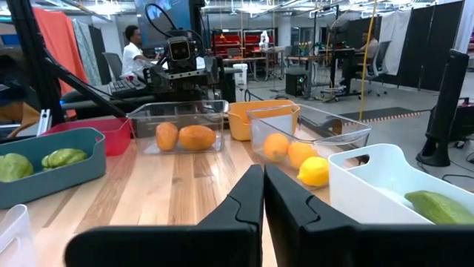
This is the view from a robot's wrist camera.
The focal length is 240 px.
Is the list [the fruit at x=167, y=130, the lemon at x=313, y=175] already sorted by image x from largest to smallest, with x growing rightward?
Answer:
no
Going left to right through the image, is the fruit at x=167, y=130 the first of the fruit at x=167, y=130 and the lemon you would count?
Answer:
yes
If a scanner read this picture from top to bottom, which of the lemon or the fruit at x=167, y=130 would get scanned last?
Answer:
the lemon
